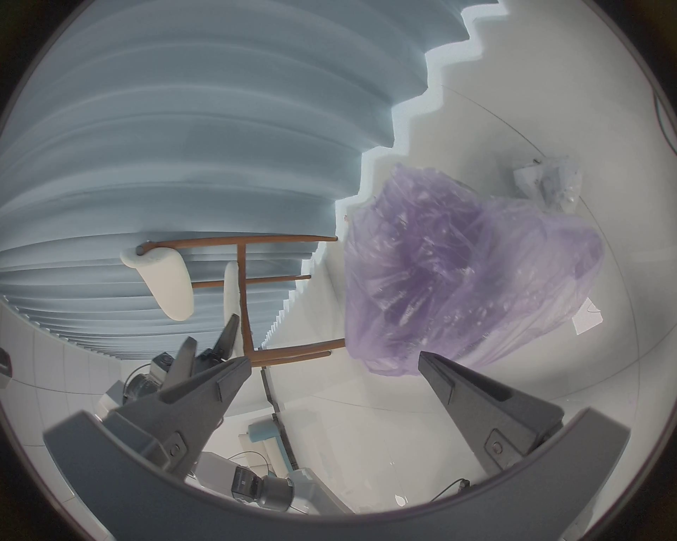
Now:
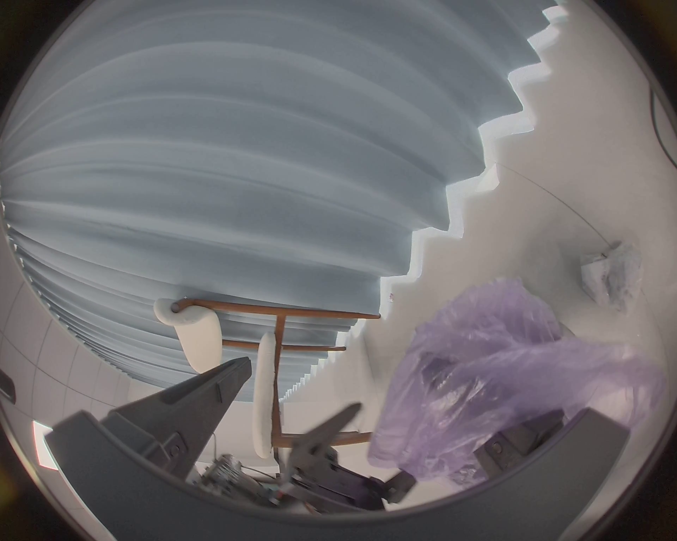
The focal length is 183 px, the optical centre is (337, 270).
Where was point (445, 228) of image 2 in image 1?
[390, 145]
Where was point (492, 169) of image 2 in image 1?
[437, 91]
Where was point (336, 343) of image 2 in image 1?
[302, 272]
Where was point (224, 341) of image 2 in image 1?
[194, 284]
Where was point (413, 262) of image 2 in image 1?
[364, 182]
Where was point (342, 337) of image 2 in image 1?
[306, 265]
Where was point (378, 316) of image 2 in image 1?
[335, 238]
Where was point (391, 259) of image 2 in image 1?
[341, 179]
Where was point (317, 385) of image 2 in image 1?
[291, 318]
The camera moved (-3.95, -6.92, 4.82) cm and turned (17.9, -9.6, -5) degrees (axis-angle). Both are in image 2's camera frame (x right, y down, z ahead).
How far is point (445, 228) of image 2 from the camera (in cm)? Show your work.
In image 1: (390, 145)
Lens distortion: too large to triangulate
Depth ≈ 46.0 cm
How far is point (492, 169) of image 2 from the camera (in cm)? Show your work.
In image 1: (437, 91)
Lens distortion: too large to triangulate
Depth ≈ 33.6 cm
